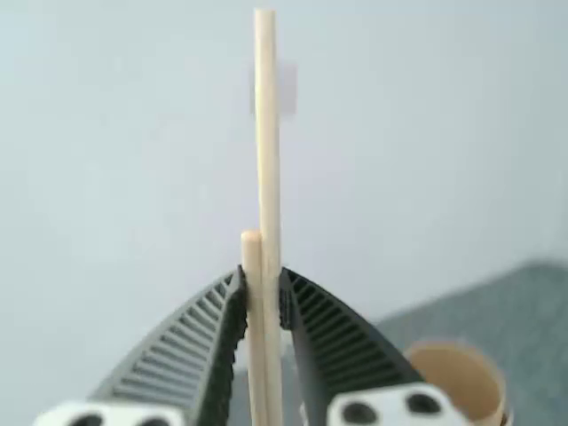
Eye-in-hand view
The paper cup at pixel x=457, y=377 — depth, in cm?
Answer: 33.6 cm
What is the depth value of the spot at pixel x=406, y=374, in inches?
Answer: 3.3 in
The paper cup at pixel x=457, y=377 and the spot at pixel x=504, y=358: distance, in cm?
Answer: 27.9 cm
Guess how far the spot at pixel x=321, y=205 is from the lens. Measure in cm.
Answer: 53.8 cm
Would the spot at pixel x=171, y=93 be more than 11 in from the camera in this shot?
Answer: yes
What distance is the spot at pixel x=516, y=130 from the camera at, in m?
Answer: 0.620 m
